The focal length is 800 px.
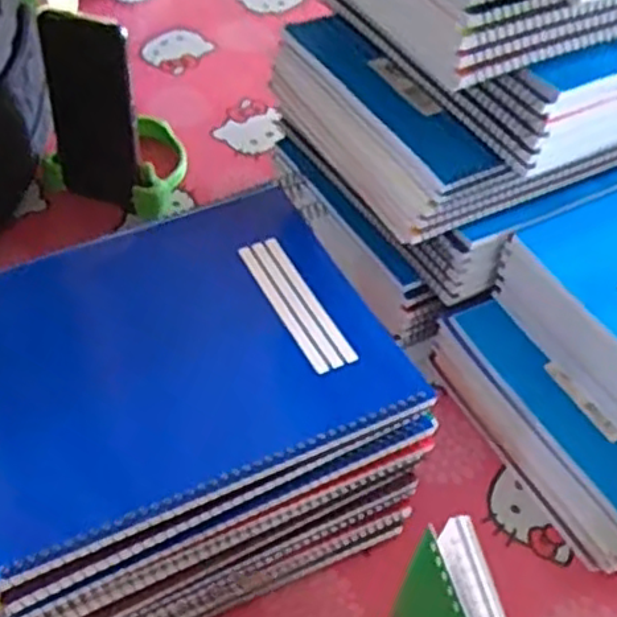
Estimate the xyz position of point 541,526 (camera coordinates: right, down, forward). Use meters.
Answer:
(0.160, 0.150, 0.539)

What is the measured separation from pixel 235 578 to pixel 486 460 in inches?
8.41

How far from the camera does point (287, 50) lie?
0.634 metres

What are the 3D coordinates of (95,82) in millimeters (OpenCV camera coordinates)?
(-170, -177, 658)

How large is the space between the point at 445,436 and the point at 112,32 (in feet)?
1.287

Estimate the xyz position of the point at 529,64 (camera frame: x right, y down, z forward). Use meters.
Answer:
(0.128, -0.140, 0.488)

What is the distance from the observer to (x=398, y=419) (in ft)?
1.456

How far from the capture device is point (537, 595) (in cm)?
50.1

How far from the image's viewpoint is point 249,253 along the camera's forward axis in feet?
1.688

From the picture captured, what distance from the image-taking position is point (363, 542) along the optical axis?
1.682ft

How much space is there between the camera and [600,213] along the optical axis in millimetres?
575

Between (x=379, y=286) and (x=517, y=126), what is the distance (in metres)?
0.165

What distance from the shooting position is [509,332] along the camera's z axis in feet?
1.896

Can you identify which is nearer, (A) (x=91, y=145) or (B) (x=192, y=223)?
(B) (x=192, y=223)

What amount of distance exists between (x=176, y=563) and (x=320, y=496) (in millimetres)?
88

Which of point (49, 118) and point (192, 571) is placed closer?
point (192, 571)

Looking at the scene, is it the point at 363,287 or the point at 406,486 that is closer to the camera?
the point at 406,486

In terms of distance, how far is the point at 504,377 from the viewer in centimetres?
56.6

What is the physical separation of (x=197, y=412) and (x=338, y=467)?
0.677 ft

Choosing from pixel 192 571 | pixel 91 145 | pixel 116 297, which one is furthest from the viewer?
pixel 91 145

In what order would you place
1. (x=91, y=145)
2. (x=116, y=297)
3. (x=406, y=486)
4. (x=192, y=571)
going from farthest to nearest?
(x=91, y=145), (x=116, y=297), (x=406, y=486), (x=192, y=571)

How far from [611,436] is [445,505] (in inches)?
4.62

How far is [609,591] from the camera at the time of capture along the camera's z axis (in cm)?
50.6
